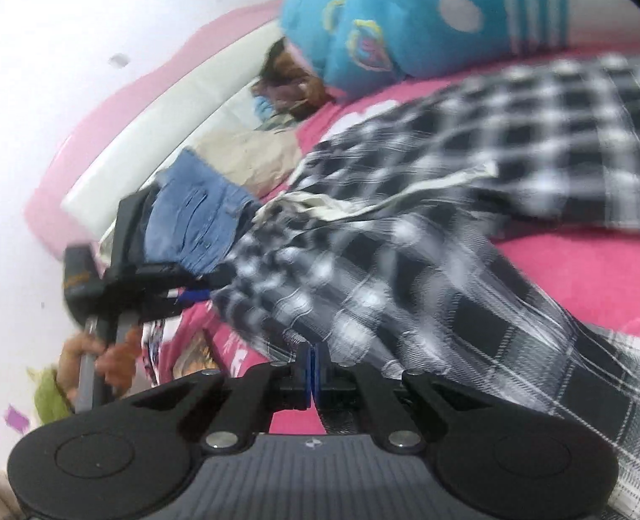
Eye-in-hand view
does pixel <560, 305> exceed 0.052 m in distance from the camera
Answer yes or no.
yes
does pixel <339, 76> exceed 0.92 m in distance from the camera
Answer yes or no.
no
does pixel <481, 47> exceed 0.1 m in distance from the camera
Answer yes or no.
yes
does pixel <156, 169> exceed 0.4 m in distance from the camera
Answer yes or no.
yes
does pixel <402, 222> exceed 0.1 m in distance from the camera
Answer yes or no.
yes
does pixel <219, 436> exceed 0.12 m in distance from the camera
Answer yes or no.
no
